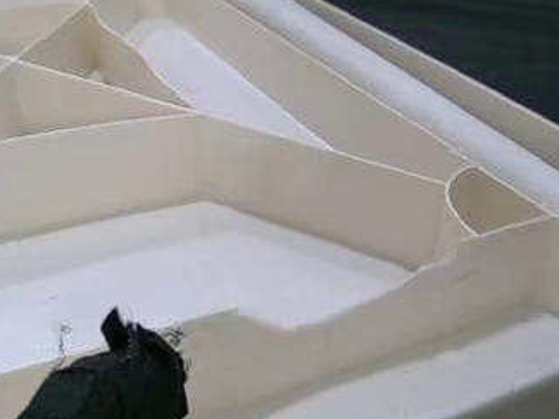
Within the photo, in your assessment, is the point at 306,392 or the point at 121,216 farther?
the point at 121,216

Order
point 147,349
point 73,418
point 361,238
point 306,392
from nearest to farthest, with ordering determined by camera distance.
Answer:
point 73,418 → point 147,349 → point 306,392 → point 361,238

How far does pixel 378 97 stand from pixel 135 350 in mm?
225

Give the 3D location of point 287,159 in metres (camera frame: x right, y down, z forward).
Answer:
(0.003, -0.017, 0.254)

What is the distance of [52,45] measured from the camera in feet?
1.17

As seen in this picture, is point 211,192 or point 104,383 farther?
point 211,192

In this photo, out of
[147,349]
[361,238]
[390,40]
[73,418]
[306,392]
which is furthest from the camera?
[390,40]

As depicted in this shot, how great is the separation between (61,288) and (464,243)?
12.4 cm

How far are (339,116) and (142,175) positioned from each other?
95 millimetres

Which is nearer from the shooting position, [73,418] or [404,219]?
[73,418]

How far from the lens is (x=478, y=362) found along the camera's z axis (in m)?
0.19

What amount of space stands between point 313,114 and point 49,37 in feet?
0.43

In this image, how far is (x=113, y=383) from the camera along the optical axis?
82mm

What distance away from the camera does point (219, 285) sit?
0.23 metres

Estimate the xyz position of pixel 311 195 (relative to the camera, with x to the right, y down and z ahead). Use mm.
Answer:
(12, -4, 251)

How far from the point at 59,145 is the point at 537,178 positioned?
166 millimetres

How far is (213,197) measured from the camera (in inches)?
10.58

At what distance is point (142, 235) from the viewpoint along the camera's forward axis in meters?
0.25

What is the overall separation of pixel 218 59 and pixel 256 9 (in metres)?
0.04

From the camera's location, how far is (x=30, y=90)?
309 mm

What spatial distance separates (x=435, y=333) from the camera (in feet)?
0.68

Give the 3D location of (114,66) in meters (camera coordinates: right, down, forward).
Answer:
(-0.079, -0.069, 0.366)

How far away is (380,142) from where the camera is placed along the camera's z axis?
0.972 ft
